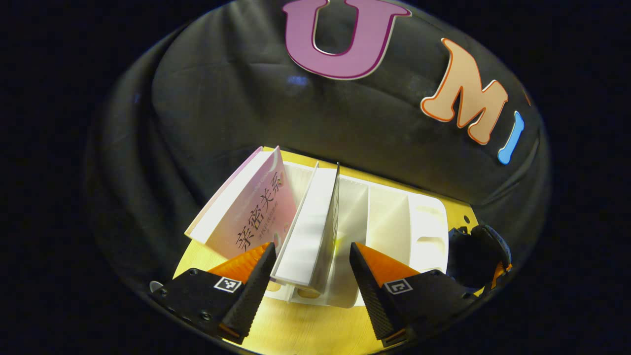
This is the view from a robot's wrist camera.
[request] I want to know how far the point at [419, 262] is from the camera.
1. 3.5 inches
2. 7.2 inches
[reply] 2.
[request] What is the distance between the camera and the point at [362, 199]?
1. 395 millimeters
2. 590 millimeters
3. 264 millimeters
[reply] 3.
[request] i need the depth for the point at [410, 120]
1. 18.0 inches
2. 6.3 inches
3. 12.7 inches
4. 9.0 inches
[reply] 3.
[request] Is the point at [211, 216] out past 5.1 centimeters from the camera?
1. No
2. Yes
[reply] 2.
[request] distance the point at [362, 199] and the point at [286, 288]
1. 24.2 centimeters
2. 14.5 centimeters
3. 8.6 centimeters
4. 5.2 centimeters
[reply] 1.
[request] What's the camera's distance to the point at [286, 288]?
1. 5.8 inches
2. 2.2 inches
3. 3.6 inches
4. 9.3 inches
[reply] 4.
